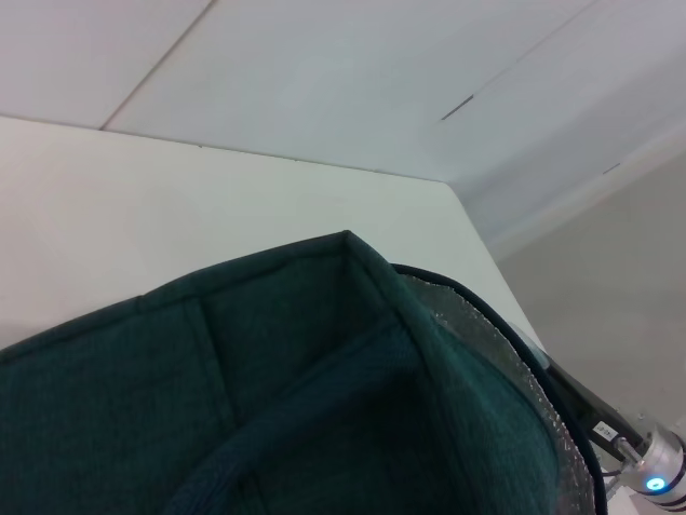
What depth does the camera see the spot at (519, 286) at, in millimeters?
~1718 mm
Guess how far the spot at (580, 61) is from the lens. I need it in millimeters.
~748 mm
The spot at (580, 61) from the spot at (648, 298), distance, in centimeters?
~100 cm
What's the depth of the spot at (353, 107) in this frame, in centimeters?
~62 cm
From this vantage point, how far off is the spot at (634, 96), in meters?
~0.95 m
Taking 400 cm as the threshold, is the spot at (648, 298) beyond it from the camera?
nope
